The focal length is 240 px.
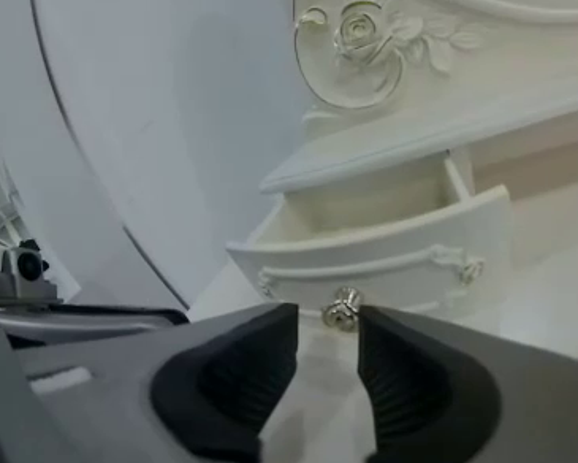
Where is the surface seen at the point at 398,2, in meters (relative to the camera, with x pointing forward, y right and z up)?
(0.158, 0.105, 0.230)

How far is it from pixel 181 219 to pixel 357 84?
1.762ft

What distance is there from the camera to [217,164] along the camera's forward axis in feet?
1.457

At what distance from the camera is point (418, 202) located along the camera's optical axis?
19.2cm

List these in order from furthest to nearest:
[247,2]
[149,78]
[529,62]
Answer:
[149,78]
[247,2]
[529,62]

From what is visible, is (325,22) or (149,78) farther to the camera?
(149,78)

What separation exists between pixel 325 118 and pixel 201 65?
0.245 meters

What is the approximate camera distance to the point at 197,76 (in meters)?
0.350

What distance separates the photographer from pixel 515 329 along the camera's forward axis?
0.341ft

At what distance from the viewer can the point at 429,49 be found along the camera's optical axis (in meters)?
0.174

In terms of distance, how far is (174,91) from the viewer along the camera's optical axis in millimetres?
387

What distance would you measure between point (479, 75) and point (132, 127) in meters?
0.673

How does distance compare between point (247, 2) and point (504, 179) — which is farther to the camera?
point (247, 2)

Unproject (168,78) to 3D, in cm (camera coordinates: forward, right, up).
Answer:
(37.6, -23.7, 27.5)

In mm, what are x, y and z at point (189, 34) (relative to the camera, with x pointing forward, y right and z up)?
(307, -180, 317)

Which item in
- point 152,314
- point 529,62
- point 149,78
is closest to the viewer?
point 152,314

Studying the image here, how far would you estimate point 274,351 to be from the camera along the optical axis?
9.7 centimetres

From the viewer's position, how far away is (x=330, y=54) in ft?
0.736

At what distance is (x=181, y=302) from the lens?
96.1 centimetres

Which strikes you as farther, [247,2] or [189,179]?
[189,179]

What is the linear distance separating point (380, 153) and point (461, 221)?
73 mm

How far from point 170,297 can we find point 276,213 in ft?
2.980

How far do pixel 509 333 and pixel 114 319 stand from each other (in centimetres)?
20.1
